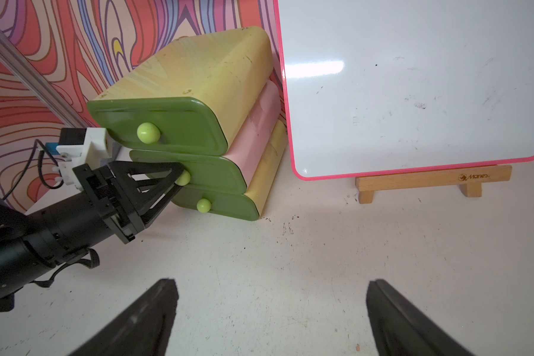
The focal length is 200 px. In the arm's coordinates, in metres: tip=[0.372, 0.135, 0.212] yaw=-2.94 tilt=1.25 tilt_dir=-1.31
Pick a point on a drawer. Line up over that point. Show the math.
Drawer: at (197, 71)
Where the gripper would land: (304, 350)
Gap right in the image ≈ -0.090 m
Gap up in the image ≈ 0.222 m
Image right, in the arm's axes = (cos(yaw), sin(yaw)) = (cos(-2.94), sin(-2.94)) = (-0.980, -0.200)
Image up, in the arm's axes = (-sin(yaw), cos(yaw)) = (0.200, -0.980)
Move = gap right × image right + gap up × image up = -0.090 × (-0.980, -0.200) + 0.222 × (0.200, -0.980) = (0.133, -0.200) m
Goal = tip + move = (0.372, 0.135) + (0.133, -0.200) = (0.505, -0.065) m
Length of the move = √(0.133² + (-0.200)²) = 0.240 m
Lined up to begin with (within 0.02 m)? 0.240 ≥ 0.02, so no
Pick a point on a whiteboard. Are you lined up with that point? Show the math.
Whiteboard: at (432, 92)
Where the gripper would land: (304, 350)
Gap right in the image ≈ 0.208 m
Gap up in the image ≈ 0.240 m
Image right, in the arm's axes = (cos(yaw), sin(yaw)) = (cos(-2.94), sin(-2.94)) = (-0.980, -0.200)
Image up, in the arm's axes = (-sin(yaw), cos(yaw)) = (0.200, -0.980)
Move = gap right × image right + gap up × image up = 0.208 × (-0.980, -0.200) + 0.240 × (0.200, -0.980) = (-0.156, -0.277) m
Goal = tip + move = (0.372, 0.135) + (-0.156, -0.277) = (0.216, -0.142) m
Length of the move = √((-0.156)² + (-0.277)²) = 0.318 m
Lined up (within 0.02 m)? 0.318 ≥ 0.02, so no
